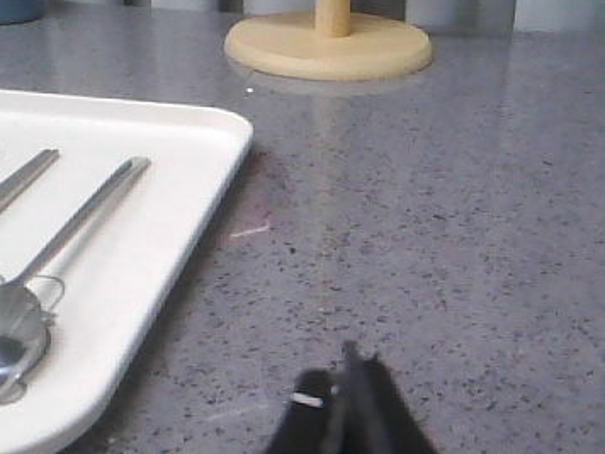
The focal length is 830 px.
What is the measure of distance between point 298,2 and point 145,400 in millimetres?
493

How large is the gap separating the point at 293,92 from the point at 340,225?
7.12 inches

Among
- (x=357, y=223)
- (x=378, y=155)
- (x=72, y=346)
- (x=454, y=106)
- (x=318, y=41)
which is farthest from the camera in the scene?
(x=318, y=41)

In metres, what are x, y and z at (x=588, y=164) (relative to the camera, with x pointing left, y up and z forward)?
(-0.147, 0.032, 0.425)

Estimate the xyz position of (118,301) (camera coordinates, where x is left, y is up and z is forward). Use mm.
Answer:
(65, -26, 300)

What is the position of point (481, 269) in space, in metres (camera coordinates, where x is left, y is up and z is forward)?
(-0.070, -0.017, 0.326)

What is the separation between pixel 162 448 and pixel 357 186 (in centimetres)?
18.7

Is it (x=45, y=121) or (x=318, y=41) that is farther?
(x=318, y=41)

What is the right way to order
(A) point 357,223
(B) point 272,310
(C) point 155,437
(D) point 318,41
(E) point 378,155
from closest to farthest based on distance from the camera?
(C) point 155,437 < (B) point 272,310 < (A) point 357,223 < (E) point 378,155 < (D) point 318,41

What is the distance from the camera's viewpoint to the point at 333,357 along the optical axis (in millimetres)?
275

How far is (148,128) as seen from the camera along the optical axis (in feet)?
1.46

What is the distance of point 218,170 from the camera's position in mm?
400

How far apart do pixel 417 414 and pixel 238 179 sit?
0.18 meters

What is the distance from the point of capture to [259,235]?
1.144 feet

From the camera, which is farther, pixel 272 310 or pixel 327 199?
pixel 327 199

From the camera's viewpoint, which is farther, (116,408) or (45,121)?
(45,121)

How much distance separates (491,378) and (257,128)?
23.4 cm

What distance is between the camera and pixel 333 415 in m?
0.10

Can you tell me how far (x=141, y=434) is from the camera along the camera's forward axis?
0.24 meters

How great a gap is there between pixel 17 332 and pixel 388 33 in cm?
40.9

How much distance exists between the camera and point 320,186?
1.287 feet

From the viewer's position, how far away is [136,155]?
0.41 meters

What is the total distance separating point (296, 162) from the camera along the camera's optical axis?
41.9cm
